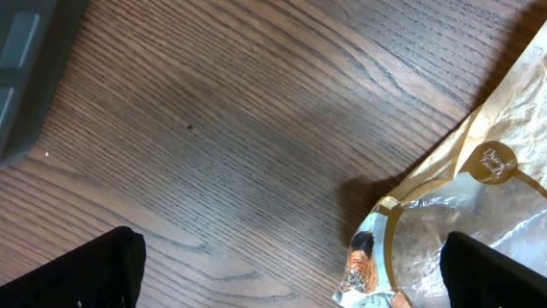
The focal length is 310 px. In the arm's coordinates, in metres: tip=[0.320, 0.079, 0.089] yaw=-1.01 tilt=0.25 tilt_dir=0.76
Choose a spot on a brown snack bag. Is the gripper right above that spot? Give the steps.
Brown snack bag: pixel (496, 188)
Spot straight below the gripper: (296, 156)
Offset right in the picture ≈ 0.105 m
Offset up in the picture ≈ -0.007 m
Picture right, in the arm's axes = (cos(yaw), sin(yaw)) = (cos(-1.01), sin(-1.01)) = (0.532, -0.847)
Picture up, in the arm's axes = (-sin(yaw), cos(yaw)) = (0.847, 0.532)
Move = offset right · picture right + offset up · picture up = 0.105 · (0.532, -0.847) + (-0.007) · (0.847, 0.532) = (0.050, -0.093) m
Target = tip + move = (0.320, 0.079) + (0.050, -0.093) = (0.370, -0.014) m
Distance to move = √(0.050² + (-0.093)²) = 0.106 m
Lined up (within 0.02 m)? 0.106 ≥ 0.02, so no
